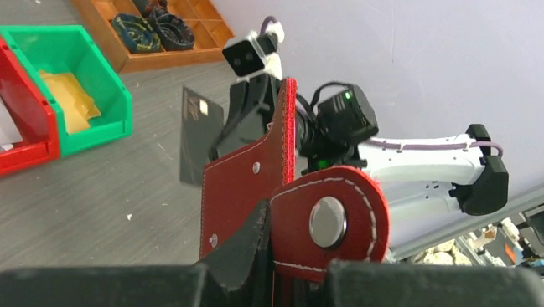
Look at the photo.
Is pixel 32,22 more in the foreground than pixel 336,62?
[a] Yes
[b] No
a
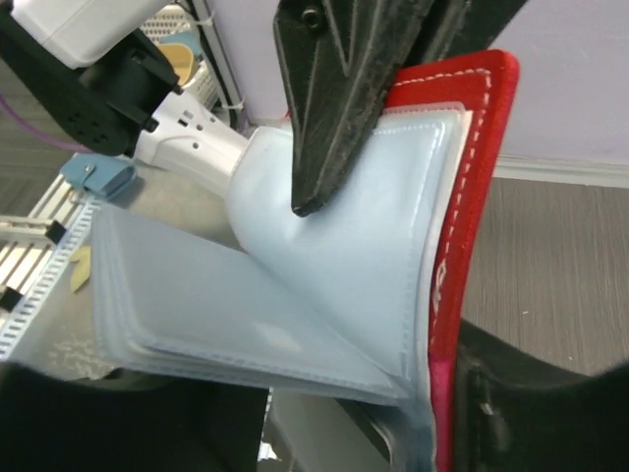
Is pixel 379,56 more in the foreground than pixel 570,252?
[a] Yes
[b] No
a
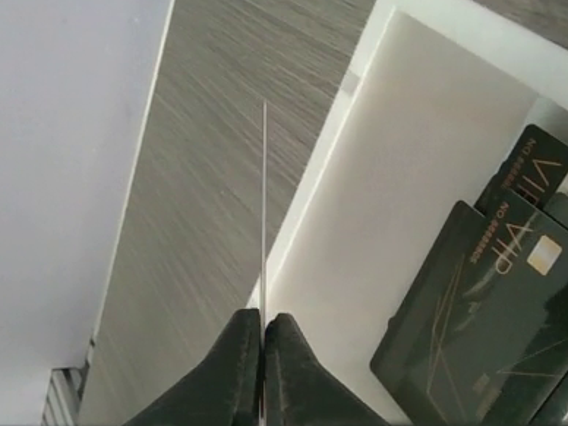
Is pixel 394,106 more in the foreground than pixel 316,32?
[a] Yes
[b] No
a
